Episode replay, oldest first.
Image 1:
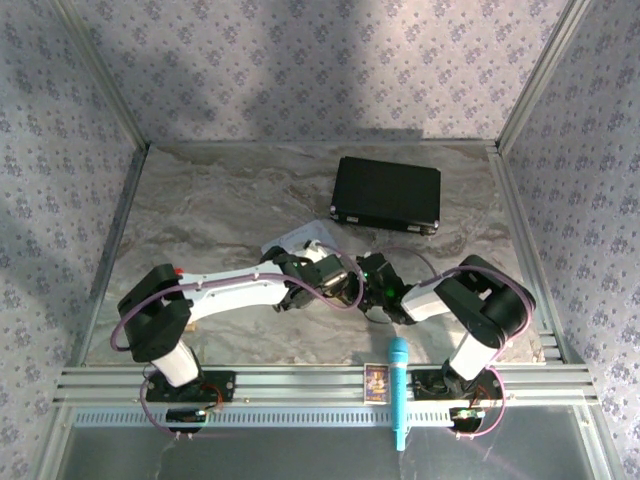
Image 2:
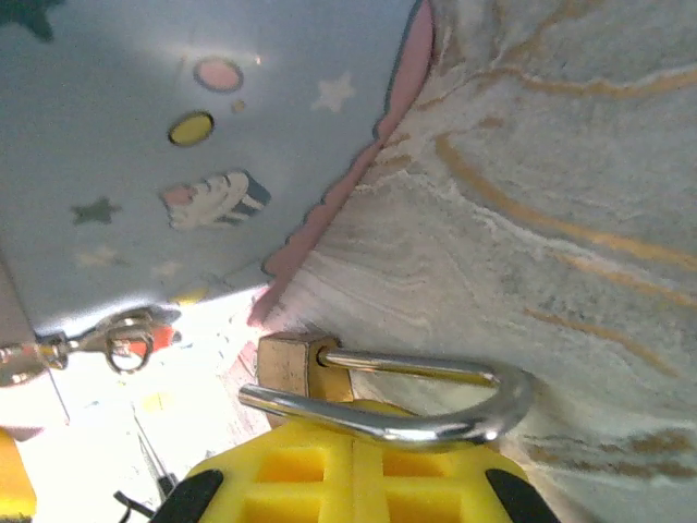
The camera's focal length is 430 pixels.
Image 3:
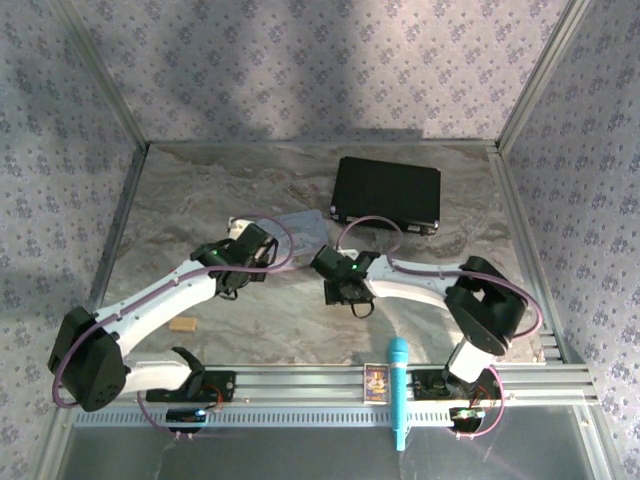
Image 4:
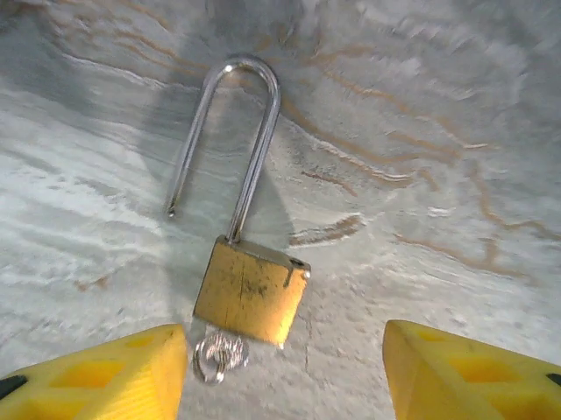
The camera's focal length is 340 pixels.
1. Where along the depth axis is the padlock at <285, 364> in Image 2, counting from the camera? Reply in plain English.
4.1 inches.
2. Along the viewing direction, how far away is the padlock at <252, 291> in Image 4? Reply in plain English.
Around 3.9 inches.
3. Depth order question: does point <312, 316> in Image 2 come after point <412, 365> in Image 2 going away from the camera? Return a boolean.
true
